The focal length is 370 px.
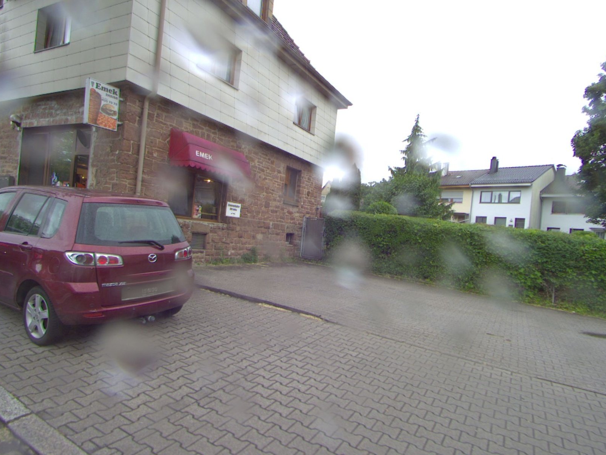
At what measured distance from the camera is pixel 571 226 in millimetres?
36703

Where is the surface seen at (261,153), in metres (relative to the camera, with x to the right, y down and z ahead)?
(-1.37, -2.35, 12.50)

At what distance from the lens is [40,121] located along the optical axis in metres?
10.1

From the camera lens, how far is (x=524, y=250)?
10.9m

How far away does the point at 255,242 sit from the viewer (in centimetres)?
1234

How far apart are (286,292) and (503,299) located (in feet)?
23.8

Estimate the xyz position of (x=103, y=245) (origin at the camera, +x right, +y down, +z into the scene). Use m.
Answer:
(-1.94, 0.17, 3.68)

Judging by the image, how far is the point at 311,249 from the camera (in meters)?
14.5

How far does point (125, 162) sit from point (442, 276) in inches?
378

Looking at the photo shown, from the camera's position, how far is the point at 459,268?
38.4 ft

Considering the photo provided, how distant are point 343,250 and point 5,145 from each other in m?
10.8

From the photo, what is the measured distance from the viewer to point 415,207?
18.5m

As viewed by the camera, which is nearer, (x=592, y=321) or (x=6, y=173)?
(x=592, y=321)

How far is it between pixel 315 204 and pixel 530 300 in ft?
28.0

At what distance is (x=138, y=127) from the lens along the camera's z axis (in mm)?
8558

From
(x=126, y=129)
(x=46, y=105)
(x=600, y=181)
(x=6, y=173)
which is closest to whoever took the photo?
(x=126, y=129)

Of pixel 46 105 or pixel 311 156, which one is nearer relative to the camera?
pixel 46 105

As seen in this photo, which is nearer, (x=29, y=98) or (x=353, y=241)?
(x=29, y=98)

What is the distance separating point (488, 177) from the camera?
136 ft

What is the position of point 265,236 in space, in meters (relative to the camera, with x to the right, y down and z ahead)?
(-1.27, 0.30, 12.84)

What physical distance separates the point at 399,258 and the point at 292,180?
512 cm

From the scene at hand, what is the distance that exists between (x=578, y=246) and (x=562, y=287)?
118 centimetres

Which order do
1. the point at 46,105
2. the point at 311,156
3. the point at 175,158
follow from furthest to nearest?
1. the point at 311,156
2. the point at 46,105
3. the point at 175,158
